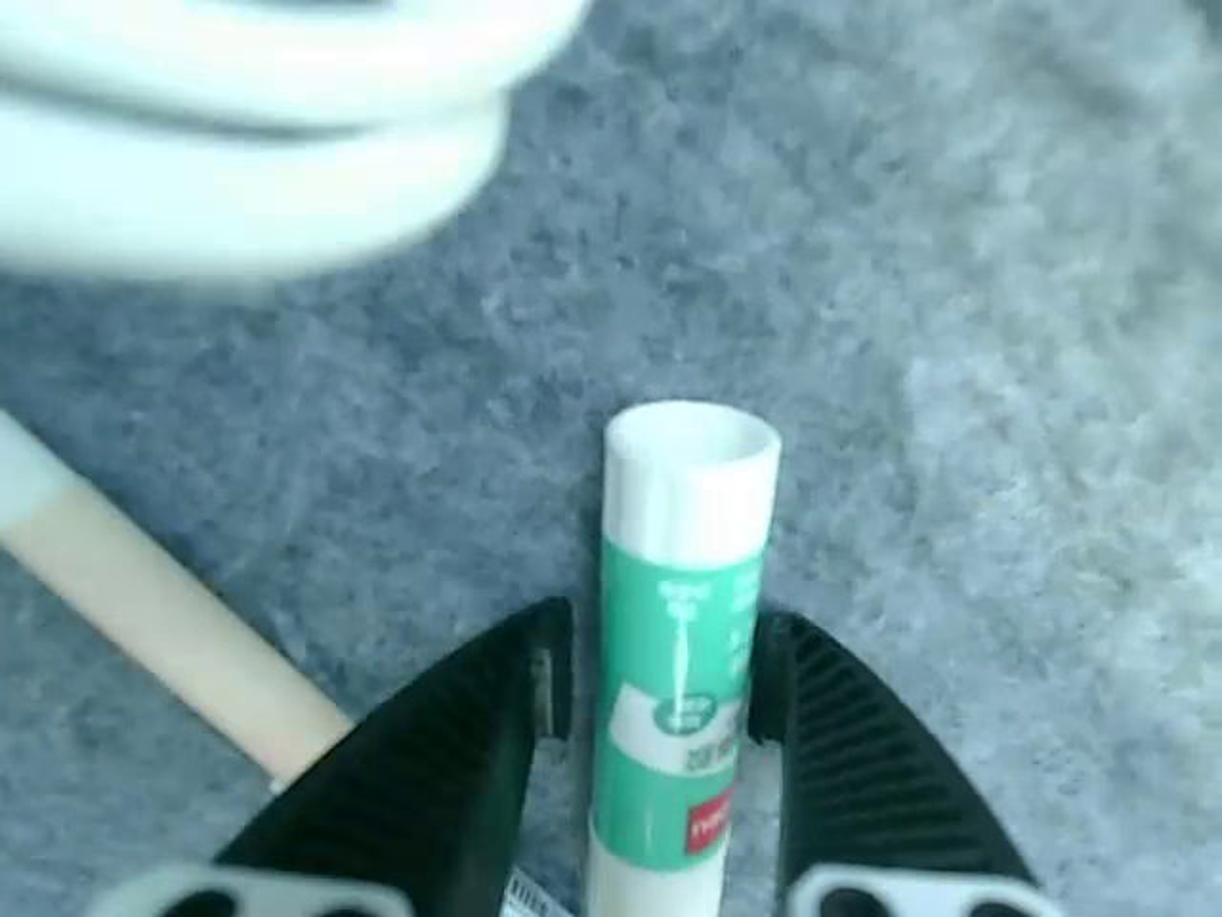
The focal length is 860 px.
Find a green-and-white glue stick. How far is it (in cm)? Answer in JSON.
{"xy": [690, 463], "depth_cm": 9.4}
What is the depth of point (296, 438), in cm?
10.8
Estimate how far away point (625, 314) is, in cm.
10.0
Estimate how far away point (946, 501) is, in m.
0.109
